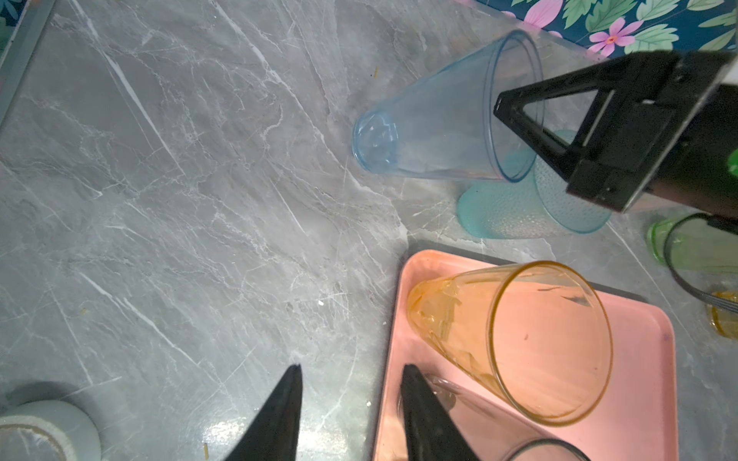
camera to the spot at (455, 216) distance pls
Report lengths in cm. 30.7
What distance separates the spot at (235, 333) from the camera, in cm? 24.1
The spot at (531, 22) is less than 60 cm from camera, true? Yes.
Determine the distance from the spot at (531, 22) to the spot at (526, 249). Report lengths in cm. 33.7
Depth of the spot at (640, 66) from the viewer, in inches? 5.2
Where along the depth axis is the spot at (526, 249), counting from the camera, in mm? 322
